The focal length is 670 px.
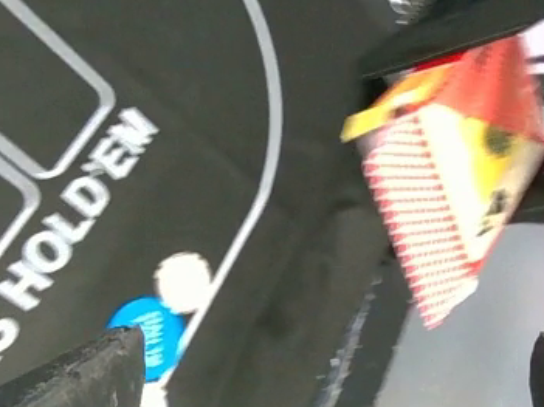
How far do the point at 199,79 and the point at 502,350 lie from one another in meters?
0.44

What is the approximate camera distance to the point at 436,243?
0.671 ft

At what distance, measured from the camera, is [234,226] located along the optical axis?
0.47m

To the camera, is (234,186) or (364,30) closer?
(234,186)

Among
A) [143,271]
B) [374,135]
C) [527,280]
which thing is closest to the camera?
[374,135]

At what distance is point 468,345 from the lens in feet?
2.13

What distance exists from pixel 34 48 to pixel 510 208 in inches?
11.20

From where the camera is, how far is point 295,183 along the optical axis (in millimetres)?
518

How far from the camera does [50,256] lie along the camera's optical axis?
15.25 inches

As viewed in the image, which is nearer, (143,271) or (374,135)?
(374,135)

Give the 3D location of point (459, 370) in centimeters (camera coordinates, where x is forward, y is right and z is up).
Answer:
(63.4, 18.5, -16.5)

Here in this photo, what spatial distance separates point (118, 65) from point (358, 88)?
0.738 ft

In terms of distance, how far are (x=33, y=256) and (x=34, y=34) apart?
12.5 cm

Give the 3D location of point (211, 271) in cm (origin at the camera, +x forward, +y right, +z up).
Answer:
(45.7, -4.0, -4.7)

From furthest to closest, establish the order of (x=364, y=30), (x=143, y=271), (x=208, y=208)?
(x=364, y=30) > (x=208, y=208) > (x=143, y=271)

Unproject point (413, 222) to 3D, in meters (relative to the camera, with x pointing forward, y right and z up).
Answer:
(0.197, 0.042, -0.006)

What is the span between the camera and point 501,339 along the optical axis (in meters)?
0.69

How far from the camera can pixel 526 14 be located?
0.671 feet

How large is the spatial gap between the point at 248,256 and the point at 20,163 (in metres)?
0.16

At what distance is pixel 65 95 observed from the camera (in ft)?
1.33

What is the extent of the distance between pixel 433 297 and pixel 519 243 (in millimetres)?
585

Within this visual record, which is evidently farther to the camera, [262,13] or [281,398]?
[262,13]

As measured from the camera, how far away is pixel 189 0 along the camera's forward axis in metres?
0.47
